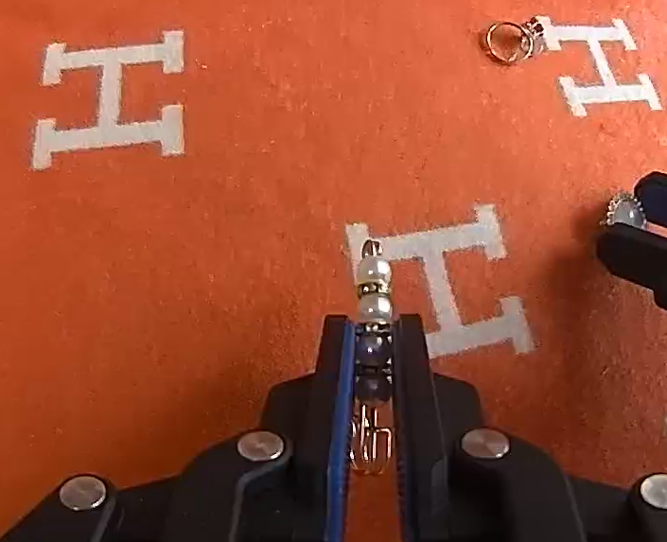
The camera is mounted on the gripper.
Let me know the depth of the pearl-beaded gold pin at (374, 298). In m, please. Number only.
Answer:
0.132
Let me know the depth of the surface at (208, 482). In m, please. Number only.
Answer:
0.076
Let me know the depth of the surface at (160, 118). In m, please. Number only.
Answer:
0.159
